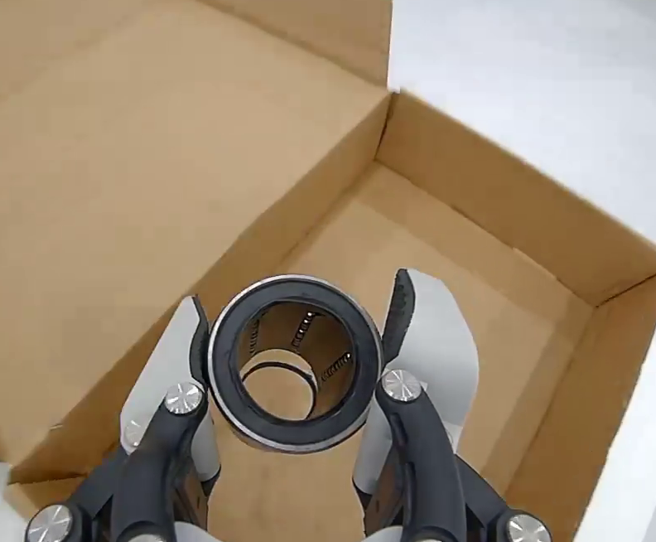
From where the picture was taken, point column 388, row 276 is about 292 millimetres away.
As far as I can tell, point column 56, row 399 is 172 millimetres from the camera.
Measured from the camera, point column 639, row 353 is 231 millimetres away.
The estimated depth of point column 594, row 370 from the camera is 258 millimetres.
